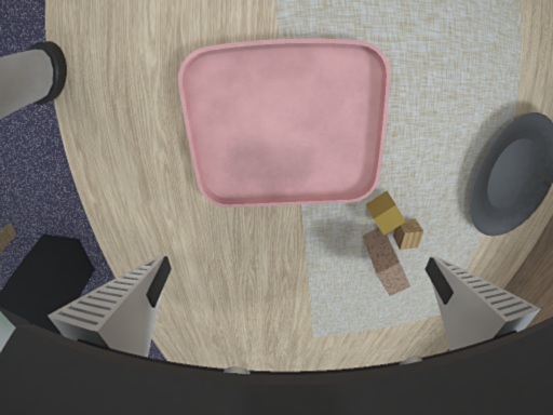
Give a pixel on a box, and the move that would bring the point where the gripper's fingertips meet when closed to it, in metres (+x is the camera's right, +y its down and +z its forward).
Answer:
(386, 262), offset (0.136, 0.051, 0.233)

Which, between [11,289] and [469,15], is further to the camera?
[11,289]

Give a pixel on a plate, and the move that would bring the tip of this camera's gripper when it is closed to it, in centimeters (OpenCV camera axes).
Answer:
(513, 175), offset (39.2, -7.6, 22.3)

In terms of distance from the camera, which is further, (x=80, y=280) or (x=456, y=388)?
(x=80, y=280)

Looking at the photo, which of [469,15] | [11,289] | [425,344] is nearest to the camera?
[469,15]

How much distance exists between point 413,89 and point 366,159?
0.11 metres

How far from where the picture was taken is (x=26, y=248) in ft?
5.22

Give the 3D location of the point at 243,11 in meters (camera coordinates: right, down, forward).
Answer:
(-0.034, -0.204, 0.220)

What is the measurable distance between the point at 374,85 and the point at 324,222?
0.20 metres

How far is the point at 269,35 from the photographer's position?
236 millimetres

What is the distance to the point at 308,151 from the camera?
1.015ft

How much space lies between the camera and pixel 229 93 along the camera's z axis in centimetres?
26.9

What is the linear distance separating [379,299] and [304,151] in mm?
359

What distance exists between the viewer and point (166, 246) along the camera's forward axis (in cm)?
40.5

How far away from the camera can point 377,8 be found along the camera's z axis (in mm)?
211

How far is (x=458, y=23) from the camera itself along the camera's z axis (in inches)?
8.13

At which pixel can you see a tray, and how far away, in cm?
(285, 120), 28.8 cm

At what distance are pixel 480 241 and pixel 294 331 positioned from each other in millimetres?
443

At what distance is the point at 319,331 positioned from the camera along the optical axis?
21.79 inches

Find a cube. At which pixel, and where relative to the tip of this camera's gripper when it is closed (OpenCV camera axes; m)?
(385, 213), offset (0.130, -0.014, 0.228)

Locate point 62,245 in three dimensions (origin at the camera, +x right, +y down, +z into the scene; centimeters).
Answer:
(-150.3, 26.9, 140.1)
